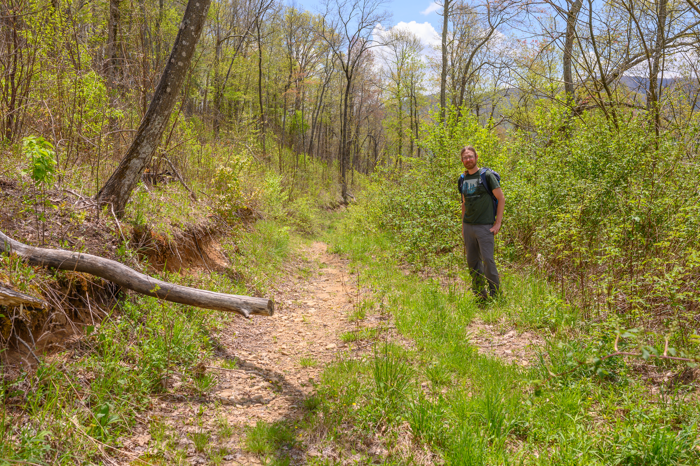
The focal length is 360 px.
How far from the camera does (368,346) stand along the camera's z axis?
450 centimetres

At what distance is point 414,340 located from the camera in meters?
4.45

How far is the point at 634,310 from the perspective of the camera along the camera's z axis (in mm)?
3463

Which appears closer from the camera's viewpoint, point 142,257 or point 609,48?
point 142,257

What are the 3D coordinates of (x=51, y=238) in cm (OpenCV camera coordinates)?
(-303, 6, 363)

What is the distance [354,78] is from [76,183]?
2189 centimetres

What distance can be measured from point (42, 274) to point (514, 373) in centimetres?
443

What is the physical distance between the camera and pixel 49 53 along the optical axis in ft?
17.4

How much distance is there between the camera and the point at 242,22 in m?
23.0

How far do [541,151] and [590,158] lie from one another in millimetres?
1829

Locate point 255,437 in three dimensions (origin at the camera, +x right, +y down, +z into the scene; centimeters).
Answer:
(-76, 164, 288)

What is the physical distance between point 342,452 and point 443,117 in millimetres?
12609

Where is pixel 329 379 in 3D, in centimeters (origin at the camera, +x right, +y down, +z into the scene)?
(-21, 150, 368)

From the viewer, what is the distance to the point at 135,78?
237 inches

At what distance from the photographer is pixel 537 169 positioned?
24.2 feet

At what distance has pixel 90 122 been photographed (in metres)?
5.54

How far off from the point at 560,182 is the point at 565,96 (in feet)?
10.1

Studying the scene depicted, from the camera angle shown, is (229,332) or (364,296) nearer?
(229,332)

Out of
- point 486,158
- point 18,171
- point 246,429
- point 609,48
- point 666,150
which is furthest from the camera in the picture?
point 486,158

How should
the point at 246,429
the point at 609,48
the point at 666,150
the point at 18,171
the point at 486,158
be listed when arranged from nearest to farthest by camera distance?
the point at 246,429
the point at 18,171
the point at 666,150
the point at 609,48
the point at 486,158

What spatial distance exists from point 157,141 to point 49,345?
290 centimetres

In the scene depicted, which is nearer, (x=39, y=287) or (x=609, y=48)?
(x=39, y=287)

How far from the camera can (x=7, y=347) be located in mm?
2682
